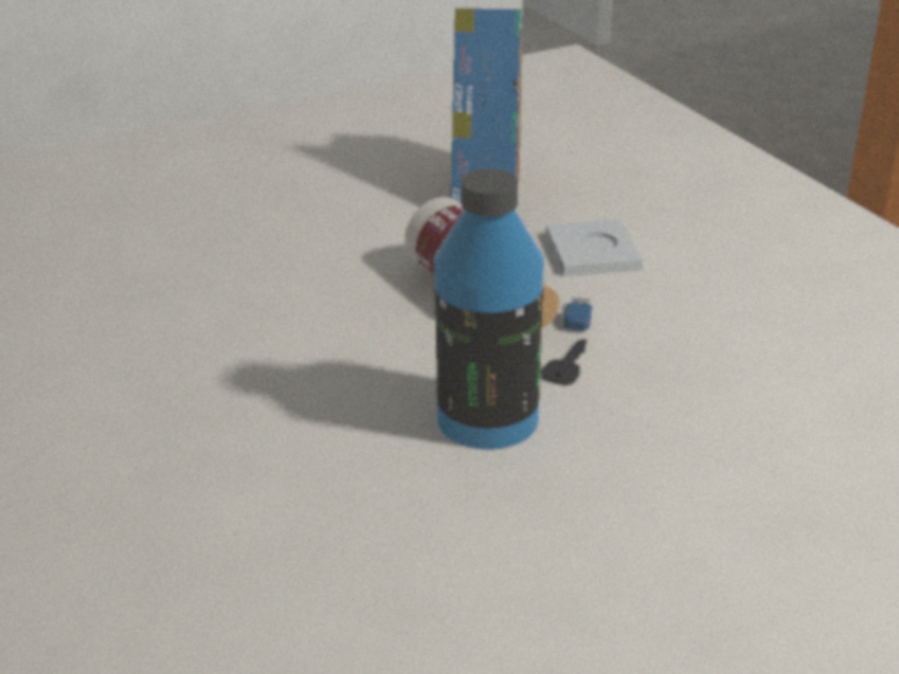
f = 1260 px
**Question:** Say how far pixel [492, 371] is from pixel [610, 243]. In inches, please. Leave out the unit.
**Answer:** 10.1

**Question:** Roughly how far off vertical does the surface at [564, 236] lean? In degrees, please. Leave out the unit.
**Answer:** 89

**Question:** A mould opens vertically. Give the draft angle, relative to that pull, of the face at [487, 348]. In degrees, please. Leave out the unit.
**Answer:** 0

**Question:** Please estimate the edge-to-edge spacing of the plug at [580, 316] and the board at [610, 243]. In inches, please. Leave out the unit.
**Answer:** 1.6

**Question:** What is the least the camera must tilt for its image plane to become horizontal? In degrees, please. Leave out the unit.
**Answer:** 57

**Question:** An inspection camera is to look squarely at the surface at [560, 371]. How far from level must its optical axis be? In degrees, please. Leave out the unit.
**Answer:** 88

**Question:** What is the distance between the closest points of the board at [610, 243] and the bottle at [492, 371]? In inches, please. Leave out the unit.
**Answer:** 5.7

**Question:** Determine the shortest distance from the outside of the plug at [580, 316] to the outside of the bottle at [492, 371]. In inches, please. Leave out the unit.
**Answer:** 3.1

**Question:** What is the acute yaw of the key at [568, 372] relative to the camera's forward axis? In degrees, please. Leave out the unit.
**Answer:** 28

